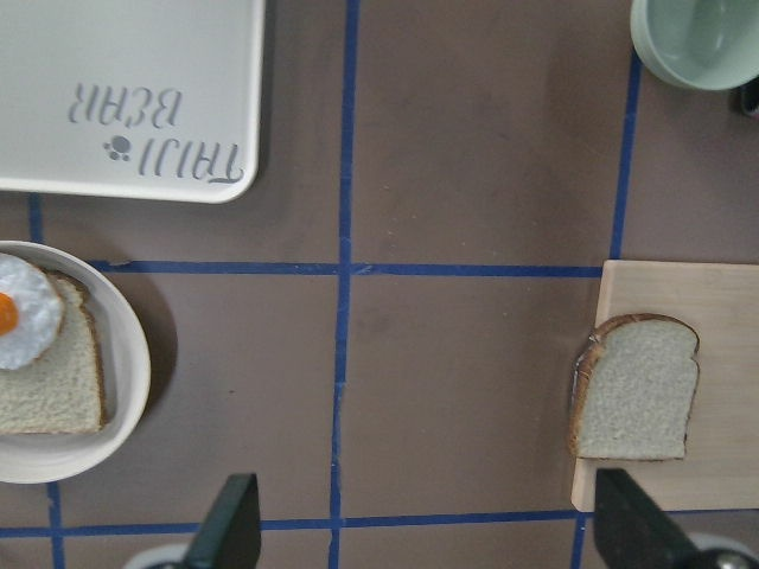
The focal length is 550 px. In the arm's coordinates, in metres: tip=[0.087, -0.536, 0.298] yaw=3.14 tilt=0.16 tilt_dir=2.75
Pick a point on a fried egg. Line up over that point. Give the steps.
Fried egg: pixel (30, 301)
Going straight down, the gripper lands at: (342, 291)
Offset right in the picture ≈ -0.238 m
Offset up in the picture ≈ 0.007 m
Picture right, in the arm's axes = (cos(yaw), sin(yaw)) = (cos(3.14), sin(3.14)) = (-1.000, 0.002)
Picture up, in the arm's axes = (-sin(yaw), cos(yaw)) = (-0.002, -1.000)
Move = offset right × picture right + offset up × picture up = -0.238 × (-1.000, 0.002) + 0.007 × (-0.002, -1.000) = (0.238, -0.007) m
New position = tip + move = (0.087, -0.536) + (0.238, -0.007) = (0.325, -0.543) m
Length of the move = √(0.238² + (-0.007)²) = 0.238 m
Lined up before moving (within 0.02 m)? 0.238 ≥ 0.02, so no
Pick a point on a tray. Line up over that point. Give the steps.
Tray: pixel (131, 100)
Going straight down, the gripper lands at: (342, 291)
Offset right in the picture ≈ -0.156 m
Offset up in the picture ≈ 0.156 m
Picture right, in the arm's axes = (cos(yaw), sin(yaw)) = (cos(3.14), sin(3.14)) = (-1.000, 0.002)
Picture up, in the arm's axes = (-sin(yaw), cos(yaw)) = (-0.002, -1.000)
Move = offset right × picture right + offset up × picture up = -0.156 × (-1.000, 0.002) + 0.156 × (-0.002, -1.000) = (0.156, -0.156) m
New position = tip + move = (0.087, -0.536) + (0.156, -0.156) = (0.243, -0.692) m
Length of the move = √(0.156² + (-0.156)²) = 0.221 m
Lined up before moving (within 0.02 m)? 0.221 ≥ 0.02, so no
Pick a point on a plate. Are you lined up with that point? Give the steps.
Plate: pixel (36, 459)
Going straight down, the gripper lands at: (342, 291)
Offset right in the picture ≈ -0.258 m
Offset up in the picture ≈ -0.129 m
Picture right, in the arm's axes = (cos(yaw), sin(yaw)) = (cos(3.14), sin(3.14)) = (-1.000, 0.002)
Picture up, in the arm's axes = (-sin(yaw), cos(yaw)) = (-0.002, -1.000)
Move = offset right × picture right + offset up × picture up = -0.258 × (-1.000, 0.002) + (-0.129) × (-0.002, -1.000) = (0.258, 0.128) m
New position = tip + move = (0.087, -0.536) + (0.258, 0.128) = (0.345, -0.408) m
Length of the move = √(0.258² + 0.128²) = 0.288 m
Lined up (within 0.02 m)? 0.288 ≥ 0.02, so no
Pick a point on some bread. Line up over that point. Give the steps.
Bread: pixel (636, 372)
Going straight down, the gripper lands at: (342, 291)
Offset right in the picture ≈ 0.252 m
Offset up in the picture ≈ -0.080 m
Picture right, in the arm's axes = (cos(yaw), sin(yaw)) = (cos(3.14), sin(3.14)) = (-1.000, 0.002)
Picture up, in the arm's axes = (-sin(yaw), cos(yaw)) = (-0.002, -1.000)
Move = offset right × picture right + offset up × picture up = 0.252 × (-1.000, 0.002) + (-0.080) × (-0.002, -1.000) = (-0.252, 0.081) m
New position = tip + move = (0.087, -0.536) + (-0.252, 0.081) = (-0.165, -0.455) m
Length of the move = √((-0.252)² + 0.081²) = 0.265 m
Lined up before moving (within 0.02 m)? 0.265 ≥ 0.02, so no
